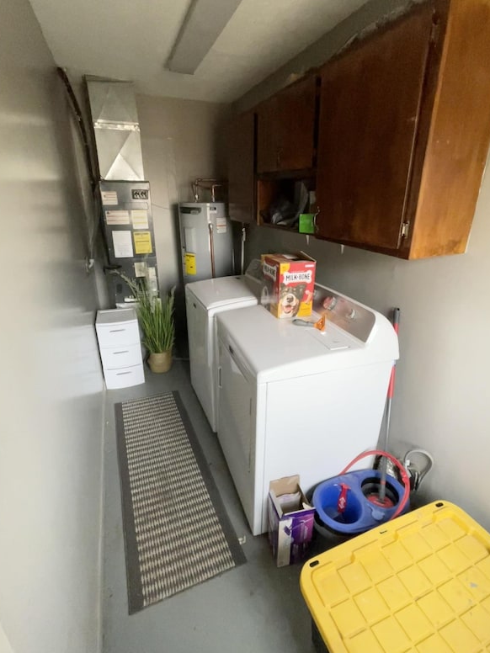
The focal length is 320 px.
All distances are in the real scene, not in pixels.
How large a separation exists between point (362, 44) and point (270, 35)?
3.07 feet

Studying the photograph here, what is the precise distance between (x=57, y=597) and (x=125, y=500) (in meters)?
1.05

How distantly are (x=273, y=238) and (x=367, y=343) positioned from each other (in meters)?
1.47

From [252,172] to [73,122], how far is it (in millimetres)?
1677

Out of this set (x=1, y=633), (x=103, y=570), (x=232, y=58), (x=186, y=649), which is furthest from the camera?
(x=232, y=58)

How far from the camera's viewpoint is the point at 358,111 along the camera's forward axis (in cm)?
120

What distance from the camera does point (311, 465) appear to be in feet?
5.11

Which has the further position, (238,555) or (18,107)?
(238,555)

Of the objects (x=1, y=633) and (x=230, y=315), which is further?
(x=230, y=315)

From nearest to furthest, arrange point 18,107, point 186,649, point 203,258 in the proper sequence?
point 18,107 < point 186,649 < point 203,258

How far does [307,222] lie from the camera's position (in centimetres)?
169

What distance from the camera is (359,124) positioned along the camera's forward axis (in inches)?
47.7

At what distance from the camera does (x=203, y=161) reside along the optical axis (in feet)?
10.4

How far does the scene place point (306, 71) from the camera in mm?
1544

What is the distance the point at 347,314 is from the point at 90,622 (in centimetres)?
163

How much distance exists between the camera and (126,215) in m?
2.79

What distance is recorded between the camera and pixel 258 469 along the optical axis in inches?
56.7

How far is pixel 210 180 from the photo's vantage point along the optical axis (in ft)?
10.6

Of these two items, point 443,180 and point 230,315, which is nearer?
point 443,180

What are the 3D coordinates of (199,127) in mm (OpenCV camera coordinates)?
(-450, -1955, 3060)

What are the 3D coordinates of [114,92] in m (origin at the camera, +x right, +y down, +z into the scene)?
(-1.04, -1.87, 2.49)

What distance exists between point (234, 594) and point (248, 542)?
0.75 ft

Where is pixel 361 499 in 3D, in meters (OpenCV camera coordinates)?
(0.55, 0.82, 1.53)
